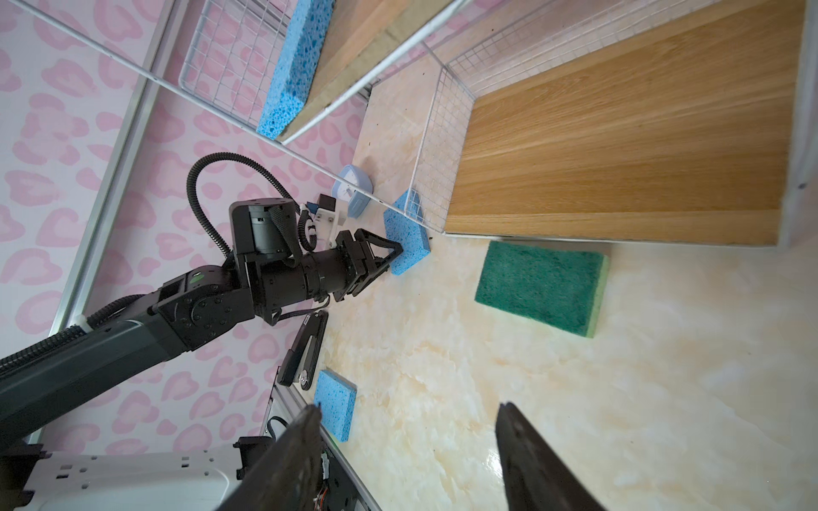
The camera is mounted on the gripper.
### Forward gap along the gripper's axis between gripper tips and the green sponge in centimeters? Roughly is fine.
17

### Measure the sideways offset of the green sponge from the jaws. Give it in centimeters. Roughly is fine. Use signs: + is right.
+13

